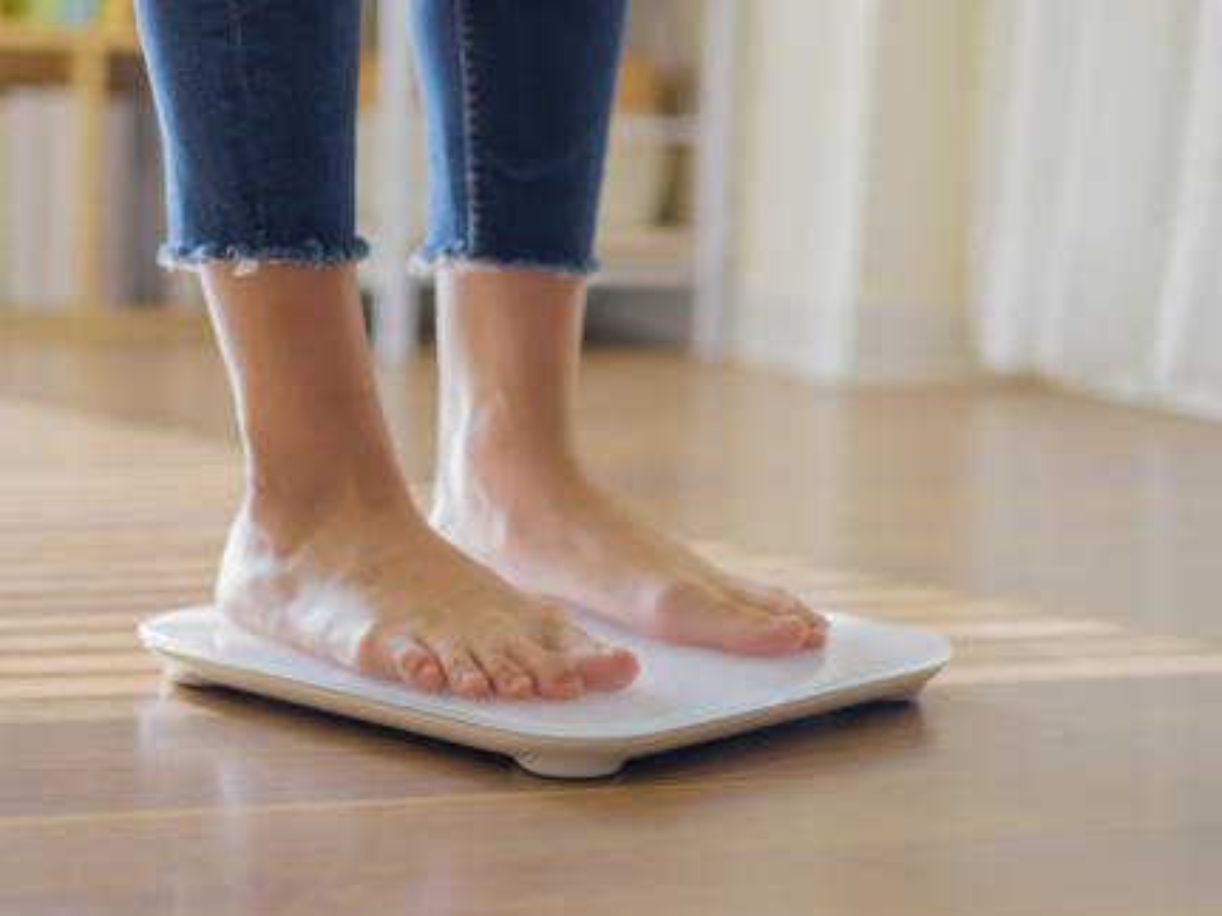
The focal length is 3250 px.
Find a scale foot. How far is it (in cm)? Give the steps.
Location: (571, 767)
Edges: (517, 764), (622, 767)
Span in pixels = sqrt((622 - 517)**2 + (767 - 764)**2) = 105 px
True span ~ 4.7 cm
Distance = focal length * true span / span in pixels = 3250 * 4.7 / 105 = 145.5 cm
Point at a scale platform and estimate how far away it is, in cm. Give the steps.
Location: (593, 716)
Edges: (168, 670), (917, 693)
Span in pixels = sqrt((917 - 168)**2 + (693 - 670)**2) = 749 px
True span ~ 35.2 cm
Distance = focal length * true span / span in pixels = 3250 * 35.2 / 749 = 152.7 cm
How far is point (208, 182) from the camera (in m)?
1.548
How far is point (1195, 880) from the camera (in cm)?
133.0
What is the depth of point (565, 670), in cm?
149.7
